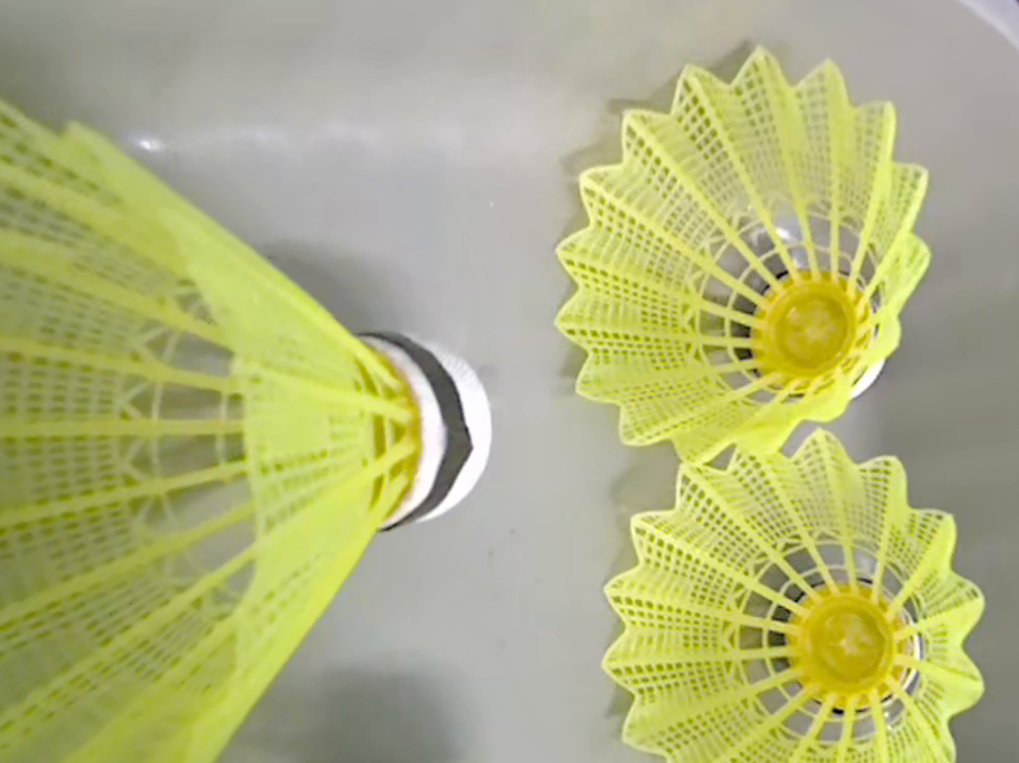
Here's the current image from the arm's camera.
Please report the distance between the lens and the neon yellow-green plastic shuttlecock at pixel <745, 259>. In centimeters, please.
19.3
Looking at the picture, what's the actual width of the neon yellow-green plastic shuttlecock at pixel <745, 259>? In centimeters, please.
5.8
